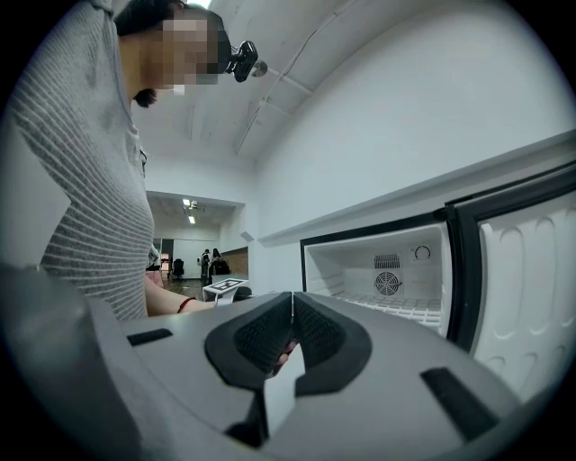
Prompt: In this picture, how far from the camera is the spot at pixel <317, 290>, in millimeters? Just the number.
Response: 438

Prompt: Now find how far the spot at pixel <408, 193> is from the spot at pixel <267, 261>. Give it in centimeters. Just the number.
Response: 200.9

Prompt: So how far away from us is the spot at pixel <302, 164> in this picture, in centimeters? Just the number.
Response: 139.1

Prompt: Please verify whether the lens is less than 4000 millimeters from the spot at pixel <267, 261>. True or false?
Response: true

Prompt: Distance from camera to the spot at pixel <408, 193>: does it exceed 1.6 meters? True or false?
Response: false

